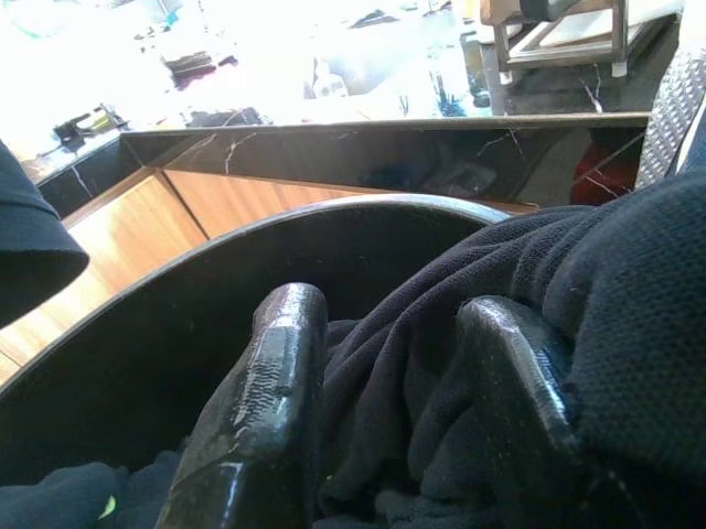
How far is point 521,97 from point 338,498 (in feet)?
1.307

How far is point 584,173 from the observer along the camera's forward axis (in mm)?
381

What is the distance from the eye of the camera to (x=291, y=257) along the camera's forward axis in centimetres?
24.7

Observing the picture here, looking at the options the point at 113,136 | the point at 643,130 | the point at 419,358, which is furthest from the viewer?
the point at 113,136

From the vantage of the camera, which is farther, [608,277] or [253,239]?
[253,239]

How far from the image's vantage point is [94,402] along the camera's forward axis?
0.259m

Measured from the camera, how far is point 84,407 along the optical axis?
10.06 inches

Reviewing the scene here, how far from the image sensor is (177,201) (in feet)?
4.023

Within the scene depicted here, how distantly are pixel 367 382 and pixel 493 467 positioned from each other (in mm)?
68

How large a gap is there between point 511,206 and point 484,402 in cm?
40.2

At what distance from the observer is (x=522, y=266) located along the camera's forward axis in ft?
0.325

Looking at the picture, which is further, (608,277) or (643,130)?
(643,130)

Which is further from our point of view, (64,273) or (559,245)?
(64,273)

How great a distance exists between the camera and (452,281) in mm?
122

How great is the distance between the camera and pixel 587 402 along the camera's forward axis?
0.059m

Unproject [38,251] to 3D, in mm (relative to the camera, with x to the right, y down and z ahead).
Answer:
(-145, -5, 205)

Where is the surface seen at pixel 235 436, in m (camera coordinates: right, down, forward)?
(-0.015, 0.022, 0.057)

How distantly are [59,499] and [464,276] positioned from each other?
0.174 metres

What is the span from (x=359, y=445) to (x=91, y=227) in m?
1.183

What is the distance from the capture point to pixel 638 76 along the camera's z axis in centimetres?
36.6

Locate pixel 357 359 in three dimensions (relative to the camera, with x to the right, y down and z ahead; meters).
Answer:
(0.001, 0.033, 0.155)

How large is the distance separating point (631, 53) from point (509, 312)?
408mm

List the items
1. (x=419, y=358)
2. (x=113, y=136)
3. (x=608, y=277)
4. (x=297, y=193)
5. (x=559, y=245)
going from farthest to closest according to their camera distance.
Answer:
(x=113, y=136) → (x=297, y=193) → (x=419, y=358) → (x=559, y=245) → (x=608, y=277)
